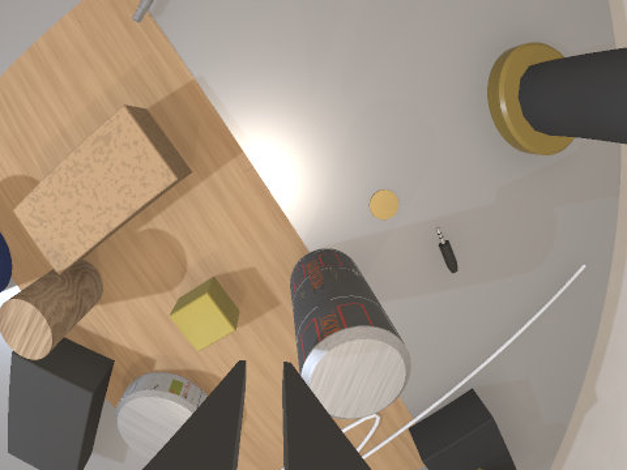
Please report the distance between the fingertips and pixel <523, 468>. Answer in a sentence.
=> The Euclidean distance from the gripper fingertips to pixel <523, 468> is 43.9cm.
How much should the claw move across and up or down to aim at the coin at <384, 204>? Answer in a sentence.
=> Lining up the fingers on the coin at <384, 204> means moving them 8.5cm to the right and 4.6cm up.
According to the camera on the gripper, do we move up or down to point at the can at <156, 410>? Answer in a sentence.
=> From the wrist cam's viewpoint, getting the tool on the can at <156, 410> means going down.
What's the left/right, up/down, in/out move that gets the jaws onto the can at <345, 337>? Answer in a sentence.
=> In the tool frame, the can at <345, 337> is offset from the fingertips by 3.5cm to the right, 0.8cm up and 1.7cm forward.
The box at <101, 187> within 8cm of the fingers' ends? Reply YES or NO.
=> NO
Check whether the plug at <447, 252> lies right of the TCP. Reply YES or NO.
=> YES
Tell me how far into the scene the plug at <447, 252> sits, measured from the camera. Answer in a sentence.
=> Measured from the camera, the plug at <447, 252> is 28.6cm away.
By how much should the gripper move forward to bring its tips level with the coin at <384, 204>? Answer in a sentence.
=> Looking down the gripper's axis, the fingertips are behind the coin at <384, 204> by 14.8cm.
